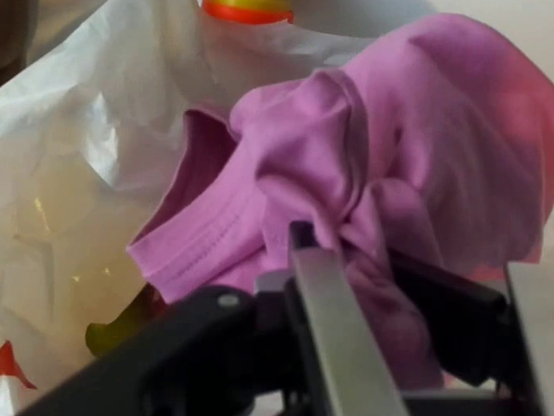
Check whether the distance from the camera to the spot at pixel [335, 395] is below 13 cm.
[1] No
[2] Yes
[2] Yes
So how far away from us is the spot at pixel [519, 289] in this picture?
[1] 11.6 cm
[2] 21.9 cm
[1] 11.6 cm
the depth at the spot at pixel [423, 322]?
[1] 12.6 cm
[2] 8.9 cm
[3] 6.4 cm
[1] 12.6 cm
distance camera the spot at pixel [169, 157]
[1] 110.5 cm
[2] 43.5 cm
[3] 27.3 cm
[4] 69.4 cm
[3] 27.3 cm
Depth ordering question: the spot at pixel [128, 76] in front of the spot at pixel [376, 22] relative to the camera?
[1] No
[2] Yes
[2] Yes
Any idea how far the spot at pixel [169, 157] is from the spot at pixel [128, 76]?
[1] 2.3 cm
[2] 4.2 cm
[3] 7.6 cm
[2] 4.2 cm
